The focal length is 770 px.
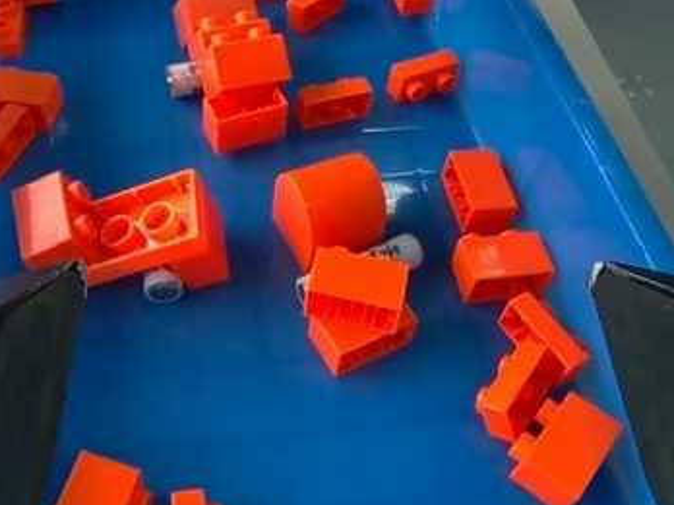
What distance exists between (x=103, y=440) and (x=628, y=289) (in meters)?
0.177

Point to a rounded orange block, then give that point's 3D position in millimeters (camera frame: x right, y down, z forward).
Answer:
[326,206], at (-4, -15, 258)

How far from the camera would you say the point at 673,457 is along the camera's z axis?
8.4cm

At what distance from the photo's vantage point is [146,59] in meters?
0.333

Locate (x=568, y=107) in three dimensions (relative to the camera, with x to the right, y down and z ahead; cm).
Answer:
(7.8, -4.9, 26.4)

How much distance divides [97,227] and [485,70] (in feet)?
0.549

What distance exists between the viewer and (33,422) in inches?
3.07

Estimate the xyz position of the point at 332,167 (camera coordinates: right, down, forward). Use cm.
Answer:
(-0.2, -2.9, 26.6)

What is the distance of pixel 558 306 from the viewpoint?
0.269 m

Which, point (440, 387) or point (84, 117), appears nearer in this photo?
point (440, 387)

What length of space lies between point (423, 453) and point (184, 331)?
0.284 ft

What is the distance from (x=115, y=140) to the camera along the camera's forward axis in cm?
30.2

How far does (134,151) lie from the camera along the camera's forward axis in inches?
11.79

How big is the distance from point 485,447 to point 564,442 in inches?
0.96

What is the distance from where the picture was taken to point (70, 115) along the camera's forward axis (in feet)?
1.007

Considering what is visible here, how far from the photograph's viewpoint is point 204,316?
258mm

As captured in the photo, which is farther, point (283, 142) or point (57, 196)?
point (283, 142)
